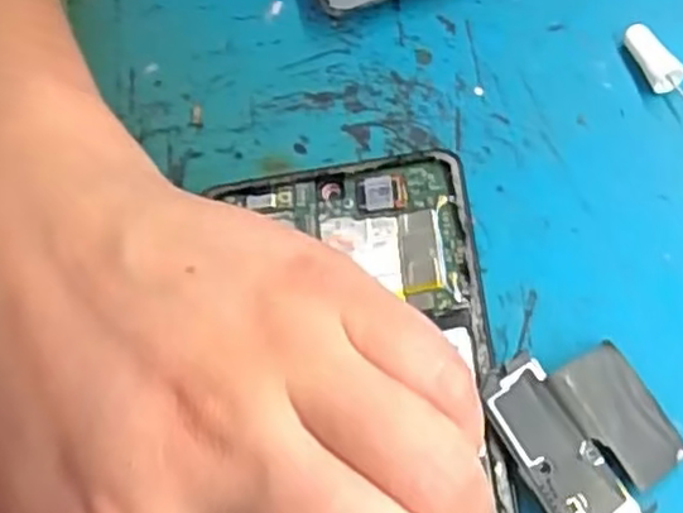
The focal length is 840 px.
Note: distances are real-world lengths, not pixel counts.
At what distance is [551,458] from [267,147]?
124mm

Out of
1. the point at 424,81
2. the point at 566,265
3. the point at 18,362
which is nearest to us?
the point at 18,362

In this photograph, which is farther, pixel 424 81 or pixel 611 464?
pixel 424 81

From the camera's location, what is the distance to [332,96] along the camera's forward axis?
26.2 cm

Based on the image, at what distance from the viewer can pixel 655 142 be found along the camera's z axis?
232 millimetres

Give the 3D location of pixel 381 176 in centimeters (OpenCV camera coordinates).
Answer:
(1.2, -2.3, 24.0)

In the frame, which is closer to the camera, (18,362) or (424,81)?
(18,362)

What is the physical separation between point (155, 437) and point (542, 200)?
0.395 feet

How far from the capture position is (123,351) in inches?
6.93

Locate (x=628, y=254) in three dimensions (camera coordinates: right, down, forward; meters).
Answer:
(0.078, 0.000, 0.222)

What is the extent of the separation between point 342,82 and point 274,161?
0.03 meters

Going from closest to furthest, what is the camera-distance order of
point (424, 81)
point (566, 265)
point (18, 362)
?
point (18, 362), point (566, 265), point (424, 81)

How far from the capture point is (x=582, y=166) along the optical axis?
23.5cm

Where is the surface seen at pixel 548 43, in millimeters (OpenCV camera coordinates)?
(64, -67, 251)

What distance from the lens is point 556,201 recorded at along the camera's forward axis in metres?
0.23

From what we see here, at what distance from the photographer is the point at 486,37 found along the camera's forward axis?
25.8cm

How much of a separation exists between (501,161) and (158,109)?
0.11 metres

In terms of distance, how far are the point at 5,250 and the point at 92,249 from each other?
0.054ft

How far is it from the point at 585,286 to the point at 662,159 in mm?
46

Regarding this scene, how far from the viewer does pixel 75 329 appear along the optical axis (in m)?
0.18

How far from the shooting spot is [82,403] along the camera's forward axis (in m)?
0.17

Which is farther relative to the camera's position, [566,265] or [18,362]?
[566,265]

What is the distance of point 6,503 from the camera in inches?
7.08
